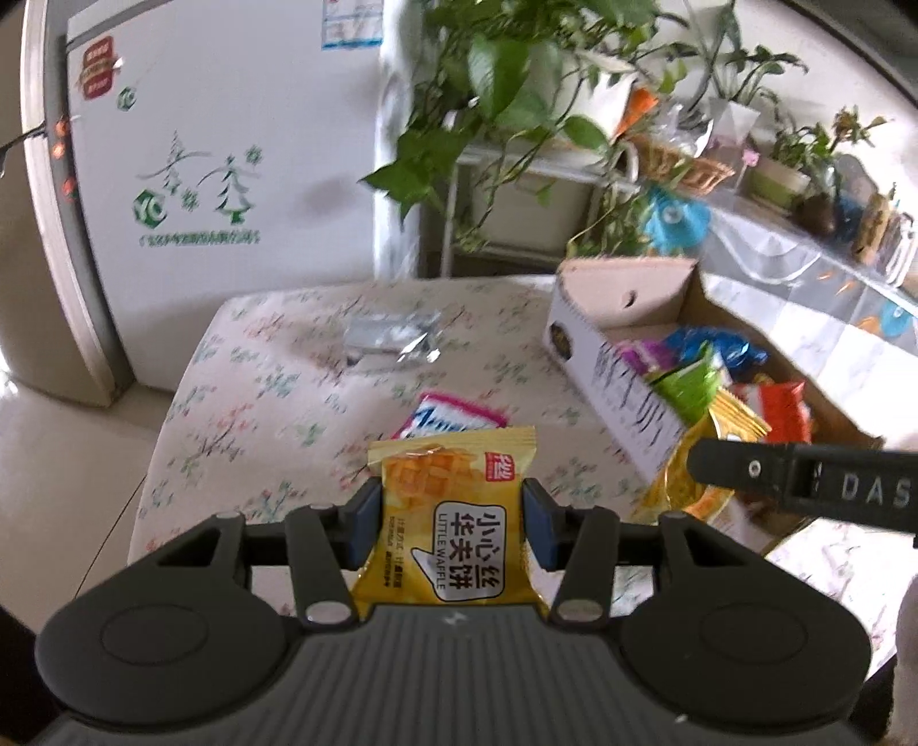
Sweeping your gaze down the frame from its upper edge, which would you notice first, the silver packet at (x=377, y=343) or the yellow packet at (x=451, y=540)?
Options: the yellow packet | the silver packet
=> the silver packet
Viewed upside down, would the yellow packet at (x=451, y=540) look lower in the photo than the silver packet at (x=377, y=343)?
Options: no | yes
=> no
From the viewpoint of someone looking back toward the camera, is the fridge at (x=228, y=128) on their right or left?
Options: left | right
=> right
